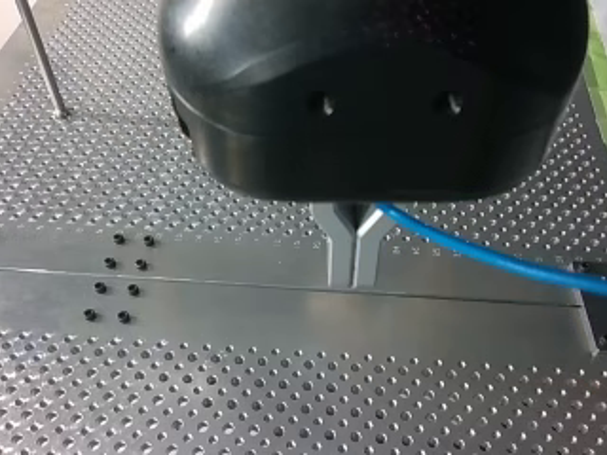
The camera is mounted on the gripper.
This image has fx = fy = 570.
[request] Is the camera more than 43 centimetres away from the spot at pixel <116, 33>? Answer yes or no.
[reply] Yes.
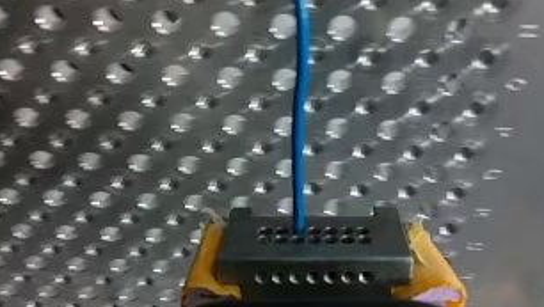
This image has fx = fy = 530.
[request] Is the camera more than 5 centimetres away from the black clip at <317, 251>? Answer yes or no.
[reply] Yes.
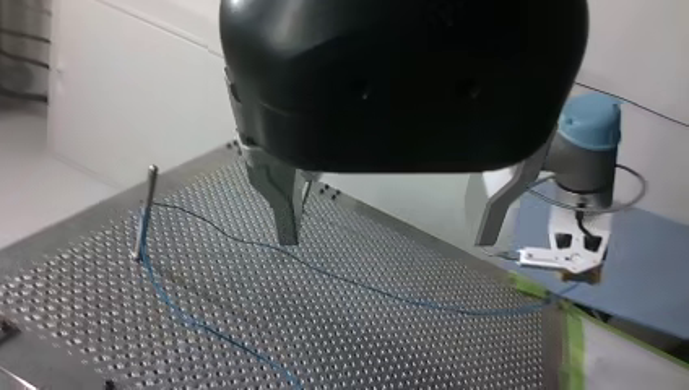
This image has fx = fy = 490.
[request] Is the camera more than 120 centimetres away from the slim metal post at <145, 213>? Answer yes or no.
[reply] No.
